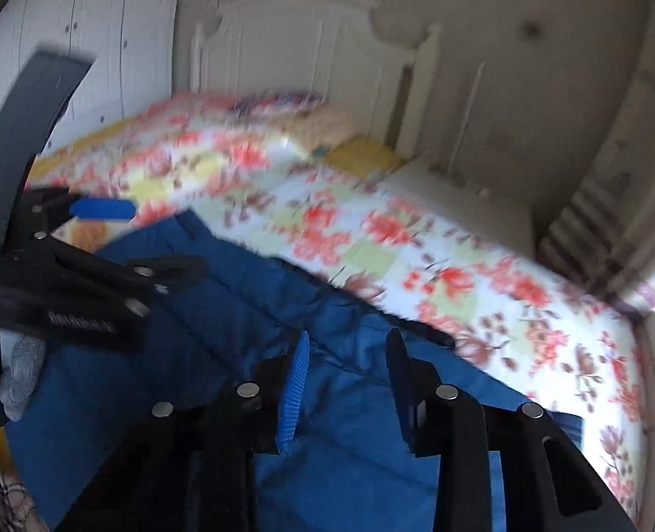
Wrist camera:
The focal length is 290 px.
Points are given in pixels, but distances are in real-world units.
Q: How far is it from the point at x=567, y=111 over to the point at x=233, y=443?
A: 119.9 cm
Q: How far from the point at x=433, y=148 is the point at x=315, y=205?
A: Around 82.3 cm.
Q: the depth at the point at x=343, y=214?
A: The camera is 42.1 cm from the point at x=343, y=214.
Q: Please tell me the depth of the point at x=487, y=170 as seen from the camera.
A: Close to 94.9 cm.
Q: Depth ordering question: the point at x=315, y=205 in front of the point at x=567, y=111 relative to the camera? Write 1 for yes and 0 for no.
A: 1
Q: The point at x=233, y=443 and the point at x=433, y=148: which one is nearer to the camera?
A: The point at x=233, y=443 is nearer.
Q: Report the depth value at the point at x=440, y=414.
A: Close to 6.6 cm.
